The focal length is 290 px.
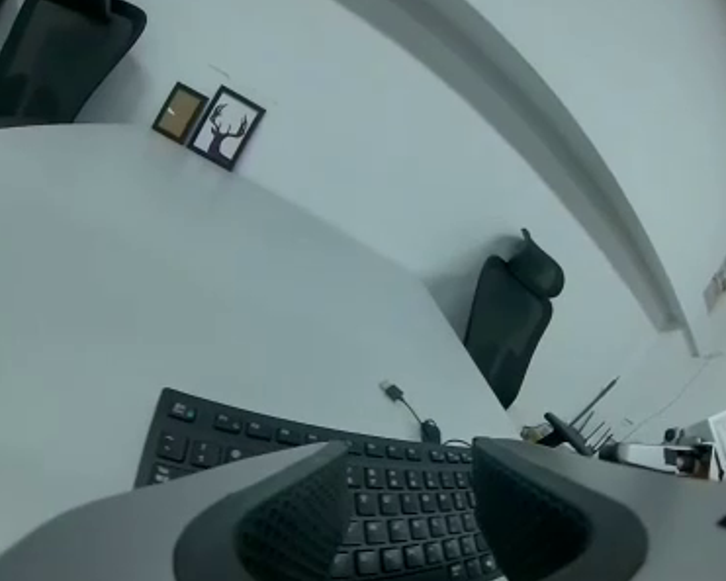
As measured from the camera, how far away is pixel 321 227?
0.812 meters

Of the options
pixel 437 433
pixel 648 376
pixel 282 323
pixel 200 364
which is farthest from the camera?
pixel 648 376

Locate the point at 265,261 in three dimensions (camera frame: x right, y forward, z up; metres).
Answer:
(-0.153, 0.461, 0.046)

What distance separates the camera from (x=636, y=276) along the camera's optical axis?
1.065 m

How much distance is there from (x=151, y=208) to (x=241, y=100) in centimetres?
51.1

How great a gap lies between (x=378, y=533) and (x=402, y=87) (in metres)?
0.940

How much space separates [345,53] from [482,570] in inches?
40.09

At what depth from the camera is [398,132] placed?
2.607ft

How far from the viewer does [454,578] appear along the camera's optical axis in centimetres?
14.5

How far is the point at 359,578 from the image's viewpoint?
0.127 meters

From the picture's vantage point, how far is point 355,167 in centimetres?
83.1

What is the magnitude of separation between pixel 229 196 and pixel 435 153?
0.578 meters

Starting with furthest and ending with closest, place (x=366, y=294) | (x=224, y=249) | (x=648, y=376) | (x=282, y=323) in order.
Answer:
(x=648, y=376)
(x=366, y=294)
(x=224, y=249)
(x=282, y=323)

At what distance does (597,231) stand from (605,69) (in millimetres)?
620

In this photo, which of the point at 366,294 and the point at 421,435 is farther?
the point at 366,294

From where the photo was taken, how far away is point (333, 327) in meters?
0.411

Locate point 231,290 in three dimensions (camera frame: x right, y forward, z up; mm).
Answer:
(-158, 351, 1)

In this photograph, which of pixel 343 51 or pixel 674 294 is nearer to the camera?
pixel 343 51

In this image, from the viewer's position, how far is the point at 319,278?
526 millimetres

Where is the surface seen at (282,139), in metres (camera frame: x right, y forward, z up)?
(-0.231, 0.783, 0.417)

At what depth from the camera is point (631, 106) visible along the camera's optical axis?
0.640 meters

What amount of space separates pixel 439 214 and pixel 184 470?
0.905m
